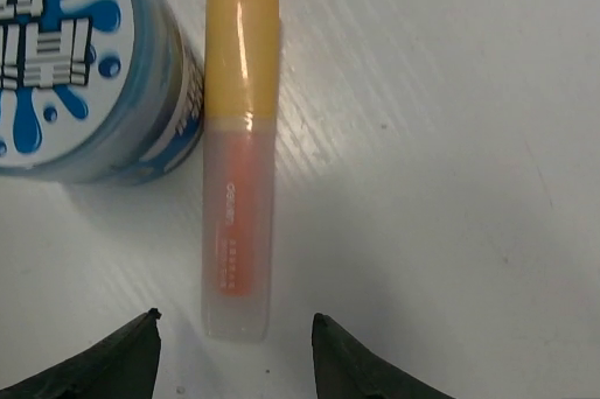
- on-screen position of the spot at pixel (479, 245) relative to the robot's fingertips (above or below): above
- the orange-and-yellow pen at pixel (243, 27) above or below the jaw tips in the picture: above
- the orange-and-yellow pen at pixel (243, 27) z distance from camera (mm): 141
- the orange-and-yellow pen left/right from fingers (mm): right 3
